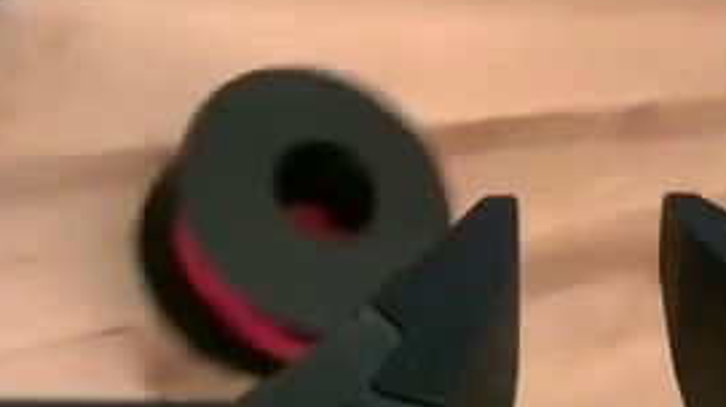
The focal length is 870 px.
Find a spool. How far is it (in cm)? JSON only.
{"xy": [293, 255], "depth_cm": 17.6}
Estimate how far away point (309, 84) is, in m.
0.20
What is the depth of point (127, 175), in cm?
21.3
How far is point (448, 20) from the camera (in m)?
0.32
